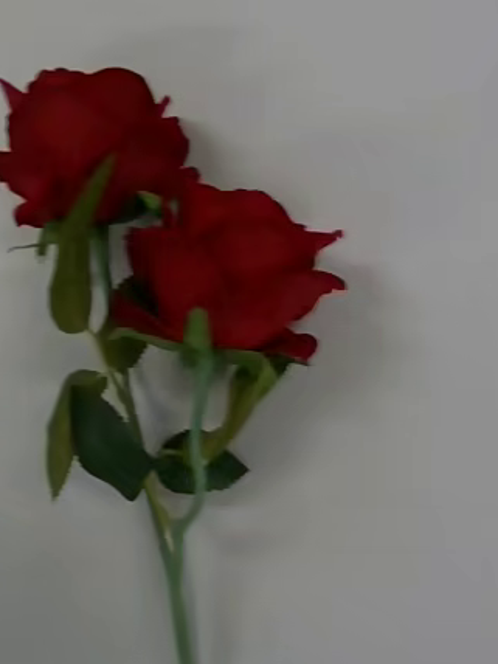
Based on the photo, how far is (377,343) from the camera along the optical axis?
27.8cm

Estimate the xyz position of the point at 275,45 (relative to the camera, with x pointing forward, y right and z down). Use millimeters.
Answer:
(291, 11, -129)

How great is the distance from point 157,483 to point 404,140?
195mm

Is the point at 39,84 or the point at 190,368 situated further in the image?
the point at 190,368

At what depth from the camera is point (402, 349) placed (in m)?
0.275

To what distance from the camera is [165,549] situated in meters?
0.298

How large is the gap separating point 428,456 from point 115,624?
18.3 cm

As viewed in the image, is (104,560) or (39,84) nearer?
(39,84)

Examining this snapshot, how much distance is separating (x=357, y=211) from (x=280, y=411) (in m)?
0.097

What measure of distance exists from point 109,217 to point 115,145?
29 millimetres

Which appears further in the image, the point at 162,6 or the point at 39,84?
the point at 162,6

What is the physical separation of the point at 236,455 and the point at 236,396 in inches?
1.77

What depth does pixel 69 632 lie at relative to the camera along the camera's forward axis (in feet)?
1.024

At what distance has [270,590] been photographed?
28.7cm

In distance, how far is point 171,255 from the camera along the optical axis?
0.753ft

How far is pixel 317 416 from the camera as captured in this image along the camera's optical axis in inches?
11.15

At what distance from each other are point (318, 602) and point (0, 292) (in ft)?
0.751

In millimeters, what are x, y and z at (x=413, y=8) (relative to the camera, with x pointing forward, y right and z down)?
(277, 69, -136)

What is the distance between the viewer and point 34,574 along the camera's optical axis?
1.042 ft

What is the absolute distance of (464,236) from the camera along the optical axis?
0.887 ft

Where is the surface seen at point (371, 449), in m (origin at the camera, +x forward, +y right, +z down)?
(0.277, 0.055, 0.053)
